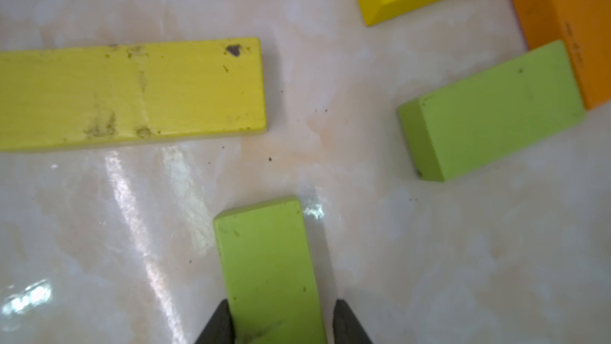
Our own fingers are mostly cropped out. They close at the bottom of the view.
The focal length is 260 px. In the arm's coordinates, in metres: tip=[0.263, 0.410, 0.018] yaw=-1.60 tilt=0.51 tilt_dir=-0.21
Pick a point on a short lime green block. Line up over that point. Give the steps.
Short lime green block: pixel (272, 298)
Going straight down, the gripper lands at: (290, 321)
Error right in the picture ≈ -0.006 m
Error up in the picture ≈ 0.013 m
Picture right, in the arm's axes = (cos(yaw), sin(yaw)) = (cos(-1.60), sin(-1.60)) = (-0.029, -1.000)
Picture up, in the arm's axes = (-sin(yaw), cos(yaw)) = (1.000, -0.029)
Move = error right × picture right + error up × picture up = -0.006 × (-0.029, -1.000) + 0.013 × (1.000, -0.029) = (0.013, 0.006) m
Target = tip + move = (0.263, 0.410) + (0.013, 0.006) = (0.276, 0.416) m
Length of the move = √(0.013² + 0.006²) = 0.014 m
Lined up before the move (within 0.02 m)? 0.014 < 0.02, so yes
